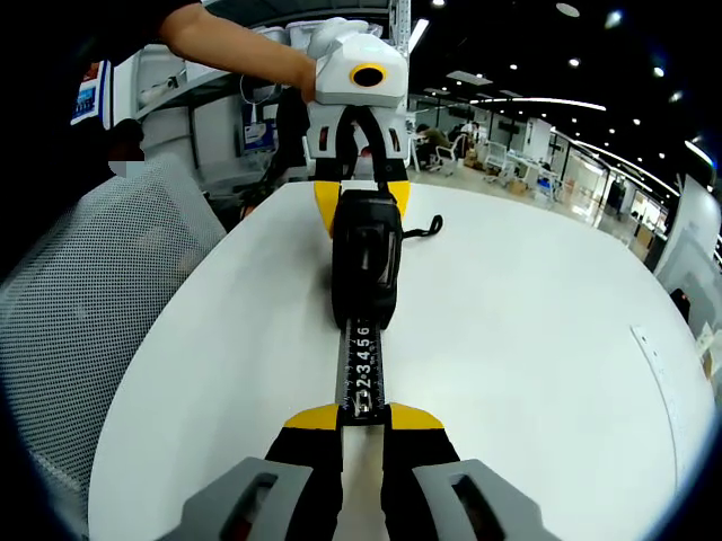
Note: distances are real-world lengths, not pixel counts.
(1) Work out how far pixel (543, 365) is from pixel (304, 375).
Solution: 179 mm
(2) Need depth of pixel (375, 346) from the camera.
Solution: 146 mm
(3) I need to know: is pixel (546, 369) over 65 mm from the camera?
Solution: Yep
